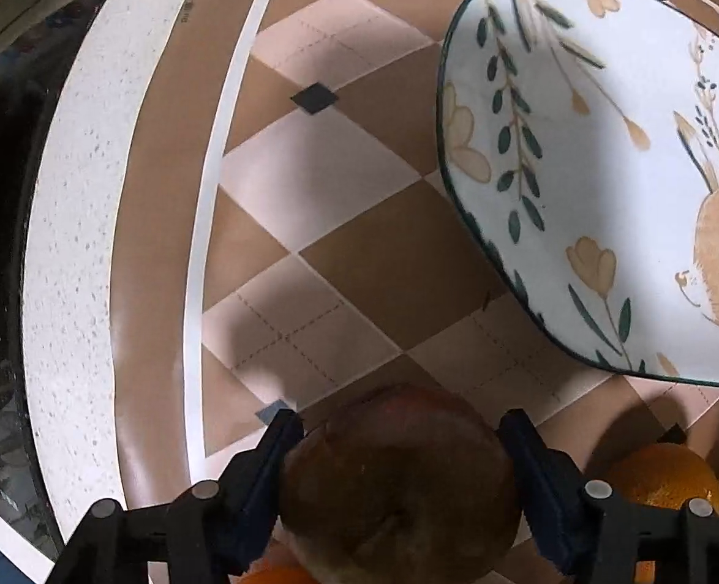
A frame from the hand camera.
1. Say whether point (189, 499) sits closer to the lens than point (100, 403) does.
Yes.
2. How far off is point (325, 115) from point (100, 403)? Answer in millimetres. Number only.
145
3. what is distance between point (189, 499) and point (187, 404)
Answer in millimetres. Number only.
58
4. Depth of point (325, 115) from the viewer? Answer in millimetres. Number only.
117
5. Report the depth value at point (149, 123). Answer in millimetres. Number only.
125
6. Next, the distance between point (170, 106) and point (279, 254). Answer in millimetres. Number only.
81
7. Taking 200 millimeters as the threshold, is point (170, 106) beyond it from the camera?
No.
